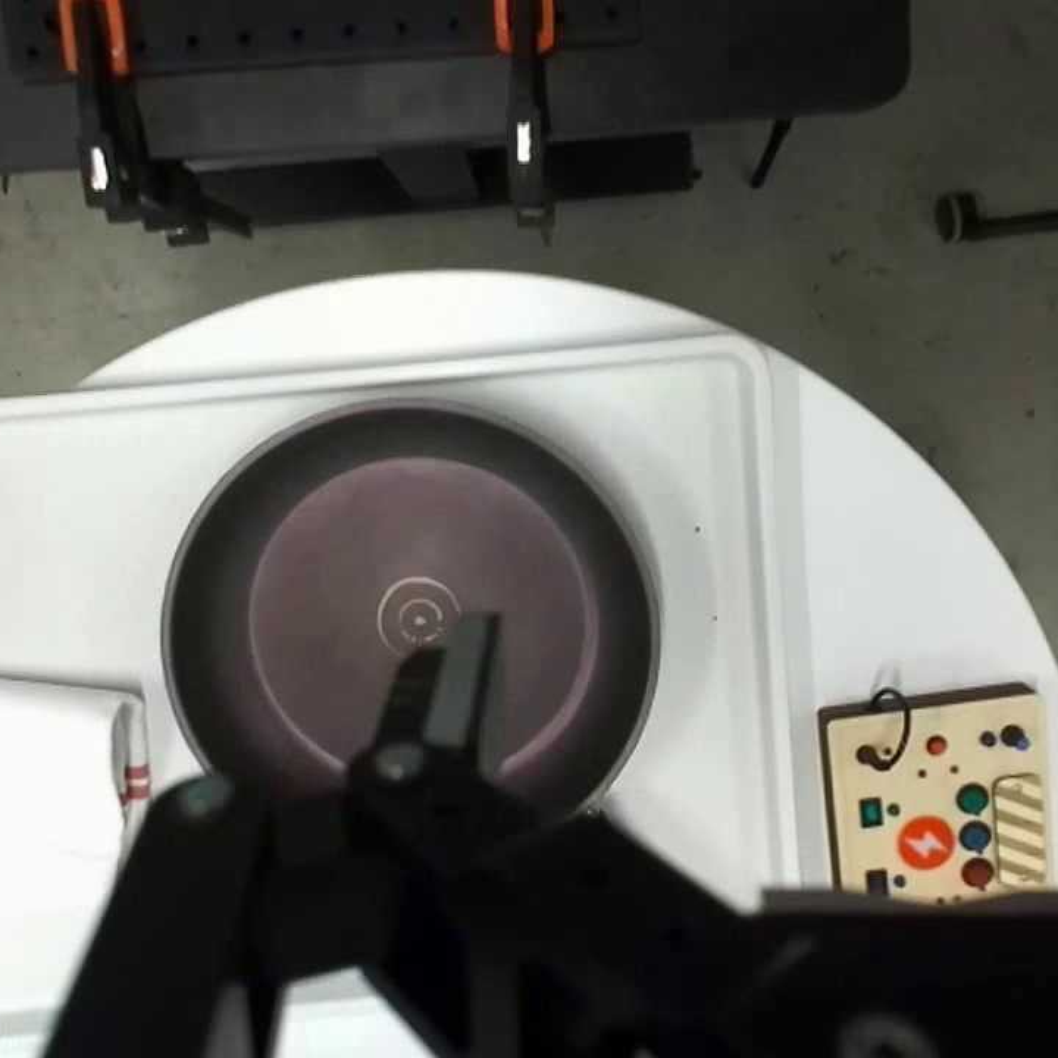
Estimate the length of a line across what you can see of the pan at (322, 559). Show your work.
Physical size ≈ 30.0 cm
Opposite edges: (173, 586), (651, 620)
Apparent size = √((651 − 173)² + (620 − 586)²) = 479 px
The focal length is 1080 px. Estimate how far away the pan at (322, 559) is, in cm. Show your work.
Depth = focal length × physical size / apparent size = 1080 × 30.0 / 479 = 67.6 cm
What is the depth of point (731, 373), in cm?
70.0
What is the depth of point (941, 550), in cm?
71.9
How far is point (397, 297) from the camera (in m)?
0.693
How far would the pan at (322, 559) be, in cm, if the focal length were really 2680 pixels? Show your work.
Depth = focal length × physical size / apparent size = 2680 × 30.0 / 479 = 167.8 cm
